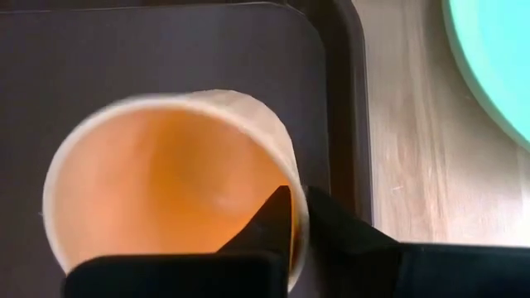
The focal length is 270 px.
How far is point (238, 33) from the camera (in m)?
0.19
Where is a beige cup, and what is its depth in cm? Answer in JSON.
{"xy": [170, 166], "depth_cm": 14.9}
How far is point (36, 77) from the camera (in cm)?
19.1
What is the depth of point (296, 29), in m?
0.19
